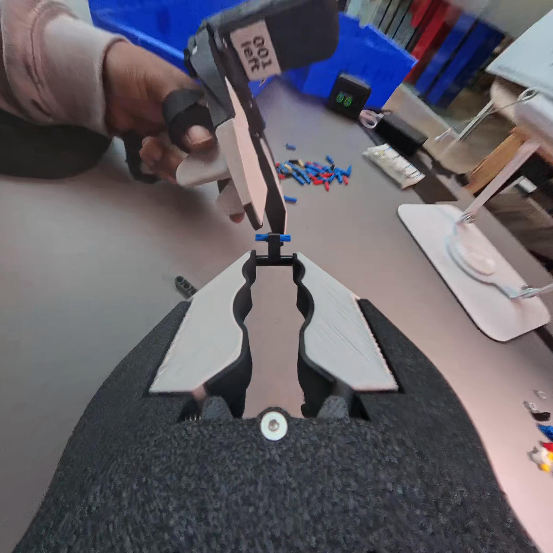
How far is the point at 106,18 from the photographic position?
29.3cm

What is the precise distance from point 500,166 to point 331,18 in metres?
2.592

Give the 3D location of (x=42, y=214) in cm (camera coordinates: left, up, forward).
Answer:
(19.5, 5.2, 19.3)

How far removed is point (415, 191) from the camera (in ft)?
1.376

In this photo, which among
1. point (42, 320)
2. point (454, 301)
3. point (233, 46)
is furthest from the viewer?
point (454, 301)

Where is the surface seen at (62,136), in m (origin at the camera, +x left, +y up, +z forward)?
(0.206, 0.135, 0.224)

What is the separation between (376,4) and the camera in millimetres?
4079

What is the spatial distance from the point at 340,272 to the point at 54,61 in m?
0.297

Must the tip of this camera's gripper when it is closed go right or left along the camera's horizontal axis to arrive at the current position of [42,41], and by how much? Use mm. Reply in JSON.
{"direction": "left", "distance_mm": 171}

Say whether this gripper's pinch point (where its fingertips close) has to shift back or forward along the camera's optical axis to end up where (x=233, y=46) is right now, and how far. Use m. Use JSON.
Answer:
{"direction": "forward", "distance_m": 0.035}

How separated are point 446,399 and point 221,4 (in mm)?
704

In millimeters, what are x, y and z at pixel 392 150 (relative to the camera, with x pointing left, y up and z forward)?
(-228, 248, 458)

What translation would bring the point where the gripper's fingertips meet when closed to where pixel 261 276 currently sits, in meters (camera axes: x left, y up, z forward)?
(0.014, -0.015, 0.073)

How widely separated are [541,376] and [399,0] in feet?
19.986

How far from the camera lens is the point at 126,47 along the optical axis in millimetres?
174

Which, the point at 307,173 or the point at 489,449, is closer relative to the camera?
the point at 489,449

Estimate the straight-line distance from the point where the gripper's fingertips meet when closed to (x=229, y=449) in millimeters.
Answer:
117

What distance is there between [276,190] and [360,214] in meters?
0.192

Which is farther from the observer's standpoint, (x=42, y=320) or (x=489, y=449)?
(x=489, y=449)

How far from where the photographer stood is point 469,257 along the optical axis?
1.097 feet

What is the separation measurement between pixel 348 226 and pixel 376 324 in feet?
0.809

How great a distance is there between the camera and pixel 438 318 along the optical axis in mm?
267

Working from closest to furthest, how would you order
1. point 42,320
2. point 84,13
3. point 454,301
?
point 42,320 → point 454,301 → point 84,13

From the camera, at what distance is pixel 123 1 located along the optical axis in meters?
0.321

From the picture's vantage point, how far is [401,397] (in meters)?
0.061

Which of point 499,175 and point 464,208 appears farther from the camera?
point 464,208

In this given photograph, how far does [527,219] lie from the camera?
241.3cm
